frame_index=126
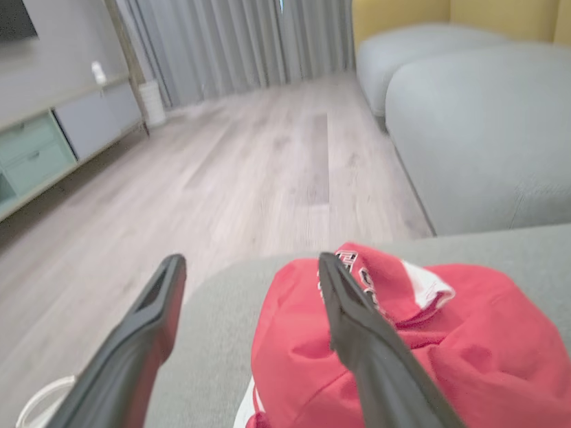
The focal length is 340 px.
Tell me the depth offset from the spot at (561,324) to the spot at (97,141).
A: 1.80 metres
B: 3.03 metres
A
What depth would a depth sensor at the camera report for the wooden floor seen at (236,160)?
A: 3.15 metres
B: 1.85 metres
B
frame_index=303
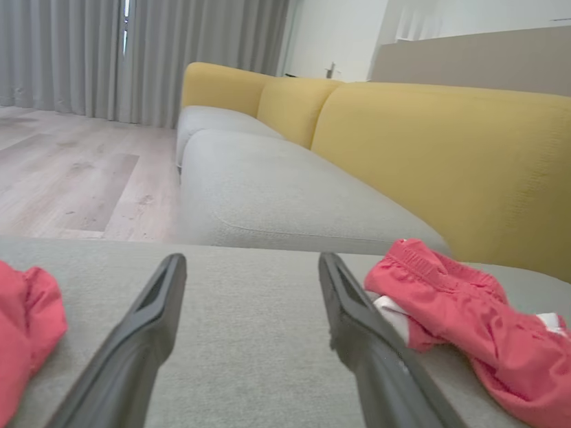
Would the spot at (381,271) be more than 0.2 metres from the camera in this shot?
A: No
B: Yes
B
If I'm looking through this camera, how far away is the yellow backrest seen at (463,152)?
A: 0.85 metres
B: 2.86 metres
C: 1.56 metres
A
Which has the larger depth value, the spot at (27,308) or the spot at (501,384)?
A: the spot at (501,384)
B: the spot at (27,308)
A
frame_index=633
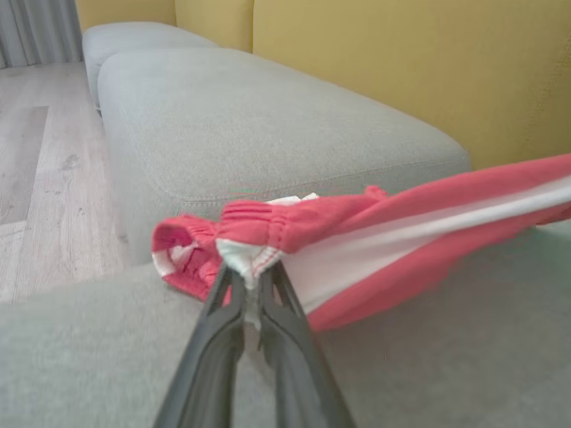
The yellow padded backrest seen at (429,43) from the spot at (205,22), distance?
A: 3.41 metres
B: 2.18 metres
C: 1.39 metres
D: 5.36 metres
C
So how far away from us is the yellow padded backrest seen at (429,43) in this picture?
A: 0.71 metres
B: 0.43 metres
A
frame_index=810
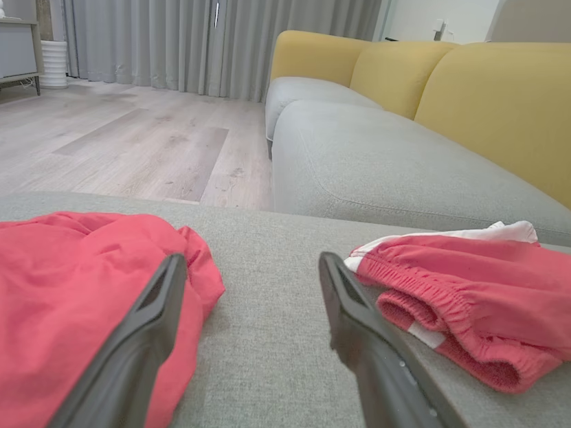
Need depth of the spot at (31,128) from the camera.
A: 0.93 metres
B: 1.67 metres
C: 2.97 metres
B
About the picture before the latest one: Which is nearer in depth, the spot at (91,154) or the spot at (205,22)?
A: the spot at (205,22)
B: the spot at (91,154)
B
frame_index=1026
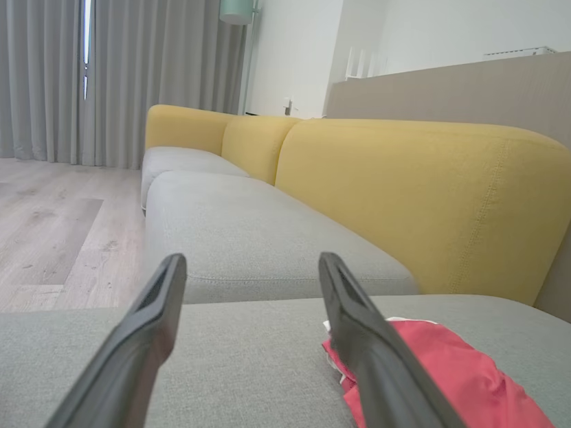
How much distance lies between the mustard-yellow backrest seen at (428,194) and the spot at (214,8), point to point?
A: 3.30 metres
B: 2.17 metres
A
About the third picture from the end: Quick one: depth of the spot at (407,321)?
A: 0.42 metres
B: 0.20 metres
B
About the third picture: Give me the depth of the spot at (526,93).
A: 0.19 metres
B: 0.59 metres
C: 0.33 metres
B
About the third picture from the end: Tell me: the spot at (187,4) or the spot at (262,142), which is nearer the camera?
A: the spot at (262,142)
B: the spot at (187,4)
A
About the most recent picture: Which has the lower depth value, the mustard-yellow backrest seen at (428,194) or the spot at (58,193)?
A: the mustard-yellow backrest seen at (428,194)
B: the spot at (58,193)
A
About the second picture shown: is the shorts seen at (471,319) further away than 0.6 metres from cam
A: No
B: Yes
A
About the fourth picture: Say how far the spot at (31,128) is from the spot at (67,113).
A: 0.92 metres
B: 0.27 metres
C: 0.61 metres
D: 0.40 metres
D
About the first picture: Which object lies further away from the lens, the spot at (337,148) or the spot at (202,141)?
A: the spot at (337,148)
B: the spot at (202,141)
B
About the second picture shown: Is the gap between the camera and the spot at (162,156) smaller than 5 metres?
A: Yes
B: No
A
